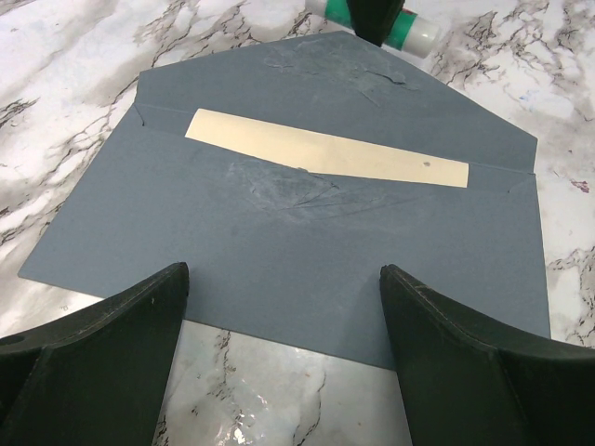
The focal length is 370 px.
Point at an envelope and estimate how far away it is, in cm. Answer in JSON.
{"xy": [284, 245], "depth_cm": 16.0}
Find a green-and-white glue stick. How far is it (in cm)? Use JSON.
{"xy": [414, 36], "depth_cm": 19.0}
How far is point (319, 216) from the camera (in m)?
0.17
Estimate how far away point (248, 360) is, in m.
0.14
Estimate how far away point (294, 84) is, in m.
0.19
